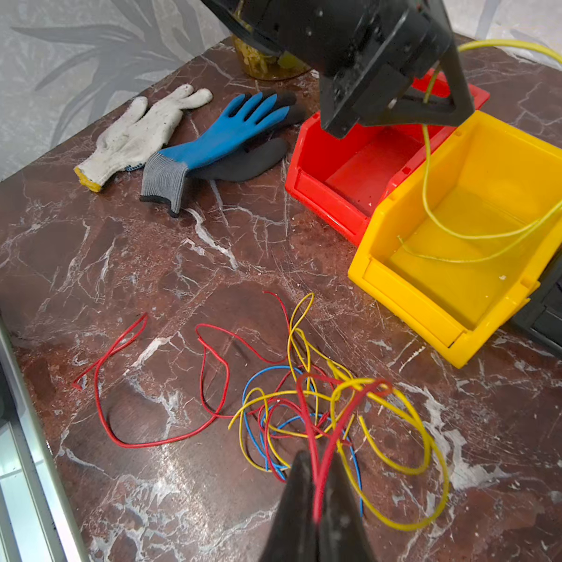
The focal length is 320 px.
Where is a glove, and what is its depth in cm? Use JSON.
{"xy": [136, 135], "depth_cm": 45.2}
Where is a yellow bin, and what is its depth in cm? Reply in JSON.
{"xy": [501, 176], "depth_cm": 30.8}
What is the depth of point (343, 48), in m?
0.161
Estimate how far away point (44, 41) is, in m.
0.470
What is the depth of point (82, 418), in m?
0.296
